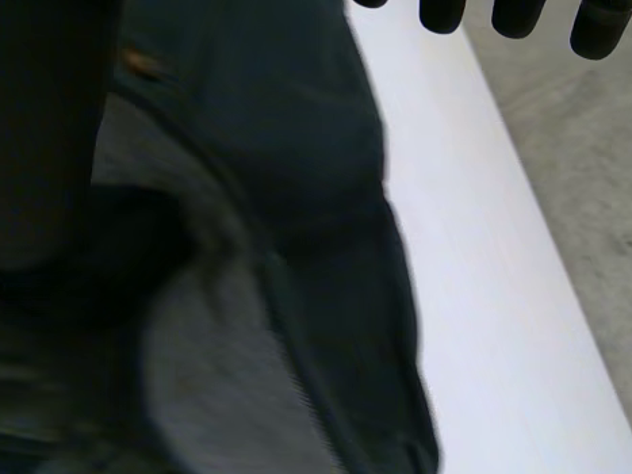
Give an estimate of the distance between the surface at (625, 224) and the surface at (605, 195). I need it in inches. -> 1.5 in
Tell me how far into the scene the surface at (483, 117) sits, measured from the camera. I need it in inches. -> 24.2 in
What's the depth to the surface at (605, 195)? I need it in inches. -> 23.0 in
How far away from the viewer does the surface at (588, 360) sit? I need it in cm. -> 56.8 cm
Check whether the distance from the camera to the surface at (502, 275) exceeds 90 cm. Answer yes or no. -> no
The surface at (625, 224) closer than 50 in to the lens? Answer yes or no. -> yes
